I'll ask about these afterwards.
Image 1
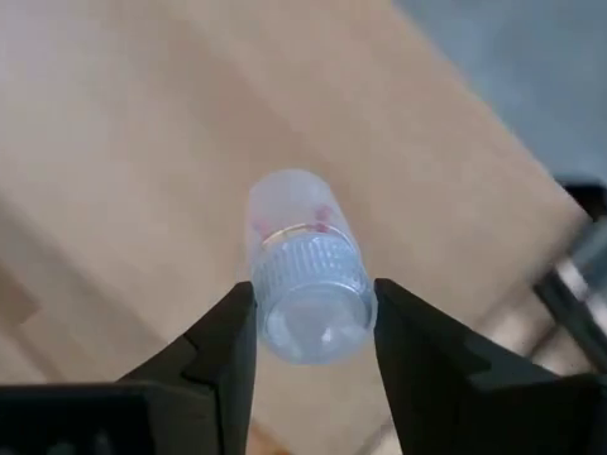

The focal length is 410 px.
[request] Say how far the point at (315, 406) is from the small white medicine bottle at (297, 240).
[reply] About 5.8 in.
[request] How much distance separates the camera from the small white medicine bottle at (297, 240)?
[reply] About 4.2 in.
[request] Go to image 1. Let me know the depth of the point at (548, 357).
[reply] About 15.1 in.
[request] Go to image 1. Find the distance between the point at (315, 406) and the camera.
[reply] About 8.7 in.
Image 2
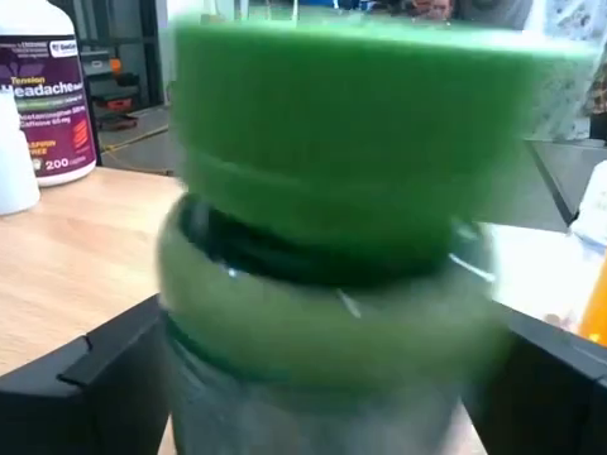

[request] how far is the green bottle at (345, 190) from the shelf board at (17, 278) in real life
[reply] About 6.5 in.
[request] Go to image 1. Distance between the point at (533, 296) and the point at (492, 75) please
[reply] About 16.5 in.
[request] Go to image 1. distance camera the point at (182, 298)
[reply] About 7.4 in.
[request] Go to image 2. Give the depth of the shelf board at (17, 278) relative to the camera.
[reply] About 6.3 in.
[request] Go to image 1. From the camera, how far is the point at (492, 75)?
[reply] About 25.7 in.
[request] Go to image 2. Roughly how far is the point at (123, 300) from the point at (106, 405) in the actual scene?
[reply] About 4.0 in.
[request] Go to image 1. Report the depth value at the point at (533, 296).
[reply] About 14.8 in.
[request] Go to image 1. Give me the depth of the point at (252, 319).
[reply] About 3.5 in.
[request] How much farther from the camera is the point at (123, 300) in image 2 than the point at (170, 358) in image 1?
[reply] 3.6 in.
